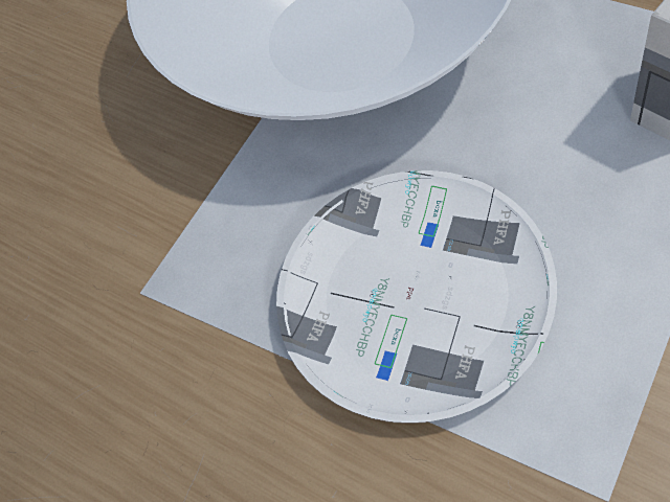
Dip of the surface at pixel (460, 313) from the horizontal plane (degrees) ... 0
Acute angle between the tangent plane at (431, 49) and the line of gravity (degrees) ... 53
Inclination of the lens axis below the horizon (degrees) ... 58
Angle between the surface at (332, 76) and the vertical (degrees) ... 90
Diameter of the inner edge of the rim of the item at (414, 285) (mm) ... 137
